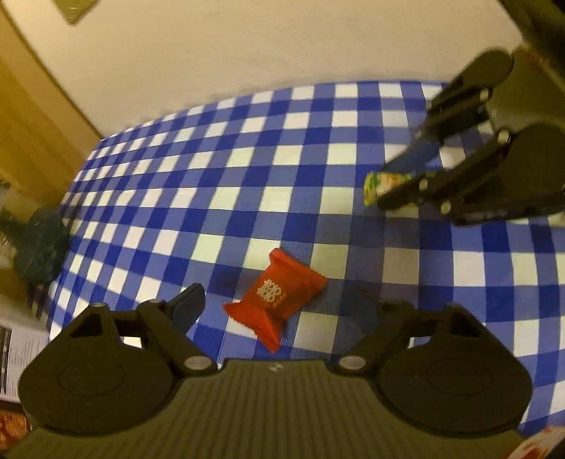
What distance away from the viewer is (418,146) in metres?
0.167

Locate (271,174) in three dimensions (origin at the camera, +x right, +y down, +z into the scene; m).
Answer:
(-0.004, -0.049, 0.261)

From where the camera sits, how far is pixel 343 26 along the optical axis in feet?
0.787

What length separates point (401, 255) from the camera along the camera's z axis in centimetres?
18.0

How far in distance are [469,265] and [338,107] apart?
221mm

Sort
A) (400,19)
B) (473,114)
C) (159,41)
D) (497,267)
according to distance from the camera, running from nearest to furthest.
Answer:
1. (473,114)
2. (497,267)
3. (400,19)
4. (159,41)

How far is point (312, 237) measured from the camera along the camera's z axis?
0.211 meters

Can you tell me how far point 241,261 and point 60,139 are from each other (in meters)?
0.484

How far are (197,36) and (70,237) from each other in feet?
1.190

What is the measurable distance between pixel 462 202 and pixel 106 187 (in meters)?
0.450

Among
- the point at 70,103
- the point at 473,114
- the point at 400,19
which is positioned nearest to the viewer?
the point at 473,114

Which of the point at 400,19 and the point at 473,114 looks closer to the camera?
the point at 473,114

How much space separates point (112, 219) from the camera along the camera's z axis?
315mm

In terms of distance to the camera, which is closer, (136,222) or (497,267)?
(497,267)

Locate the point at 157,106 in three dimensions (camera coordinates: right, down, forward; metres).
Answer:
(-0.208, -0.207, 0.402)

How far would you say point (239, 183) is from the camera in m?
0.267

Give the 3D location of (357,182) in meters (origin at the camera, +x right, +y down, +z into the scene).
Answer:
(0.073, -0.036, 0.224)

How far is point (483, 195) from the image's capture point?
99mm

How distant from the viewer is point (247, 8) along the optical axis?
0.238m

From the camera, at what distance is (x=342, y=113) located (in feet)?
0.904

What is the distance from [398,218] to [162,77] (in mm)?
389

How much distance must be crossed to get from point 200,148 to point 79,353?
30.5cm
